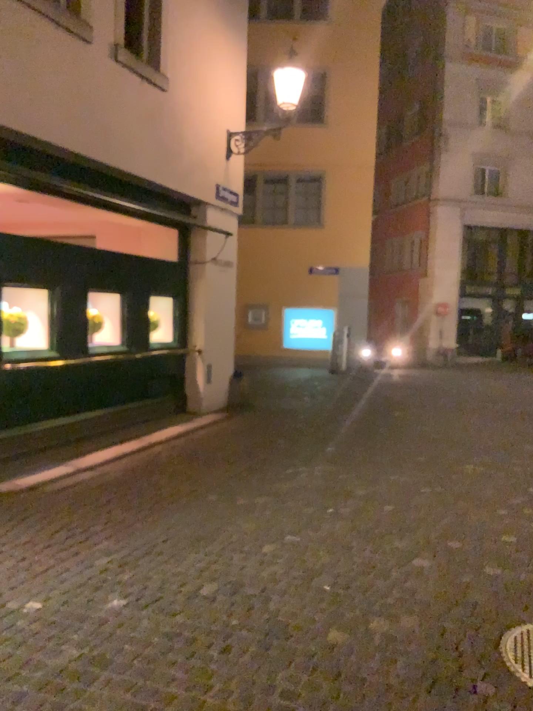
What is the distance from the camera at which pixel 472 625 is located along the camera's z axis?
297 cm

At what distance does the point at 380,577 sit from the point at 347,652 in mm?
811

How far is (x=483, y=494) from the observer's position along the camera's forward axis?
4926 mm

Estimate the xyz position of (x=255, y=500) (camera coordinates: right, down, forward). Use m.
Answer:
(-0.08, 1.24, 4.87)

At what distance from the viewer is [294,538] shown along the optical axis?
4.02m

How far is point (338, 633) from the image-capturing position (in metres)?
2.84

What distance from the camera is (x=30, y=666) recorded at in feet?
8.51

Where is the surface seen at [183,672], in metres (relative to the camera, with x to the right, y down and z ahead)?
(-0.35, 1.37, 2.53)

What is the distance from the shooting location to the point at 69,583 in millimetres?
3369

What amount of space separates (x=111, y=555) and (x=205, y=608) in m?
0.96

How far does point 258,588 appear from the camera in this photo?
3.28 metres

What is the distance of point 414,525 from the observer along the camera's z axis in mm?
4281

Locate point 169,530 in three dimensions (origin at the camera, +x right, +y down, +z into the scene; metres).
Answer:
(-0.67, 1.28, 4.20)

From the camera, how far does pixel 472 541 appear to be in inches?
157
